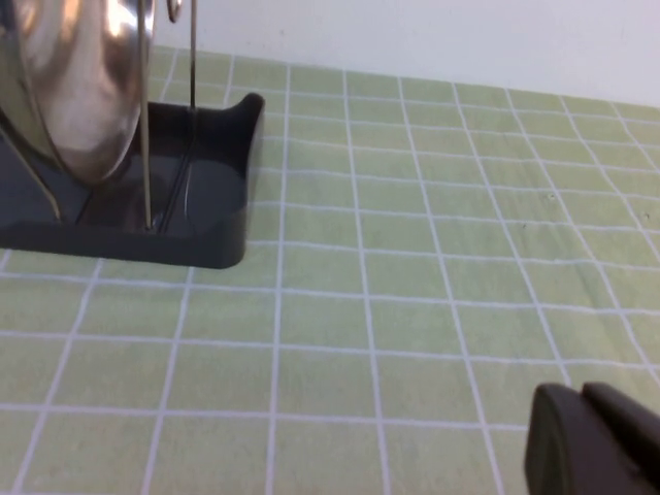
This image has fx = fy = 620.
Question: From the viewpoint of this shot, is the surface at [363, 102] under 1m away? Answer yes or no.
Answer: yes

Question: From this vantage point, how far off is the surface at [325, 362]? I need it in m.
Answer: 0.306m or so.

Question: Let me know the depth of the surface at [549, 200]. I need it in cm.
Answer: I'd say 43.7cm.

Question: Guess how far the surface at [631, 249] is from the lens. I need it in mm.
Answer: 408mm or so.

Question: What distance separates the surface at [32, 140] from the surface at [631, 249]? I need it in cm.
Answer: I'd say 35.4cm.

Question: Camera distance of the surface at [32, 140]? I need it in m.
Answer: It's roughly 0.273m from the lens.

